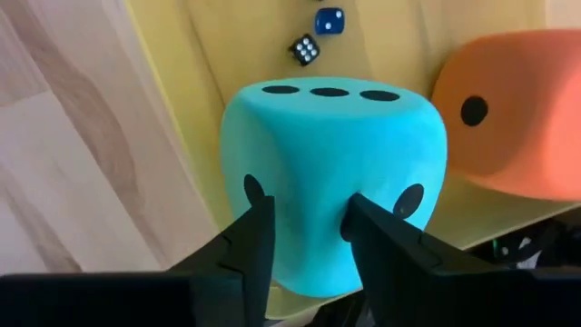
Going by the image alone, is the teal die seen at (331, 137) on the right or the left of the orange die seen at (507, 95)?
left

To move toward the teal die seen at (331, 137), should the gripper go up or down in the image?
up

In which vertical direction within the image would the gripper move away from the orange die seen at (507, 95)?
down

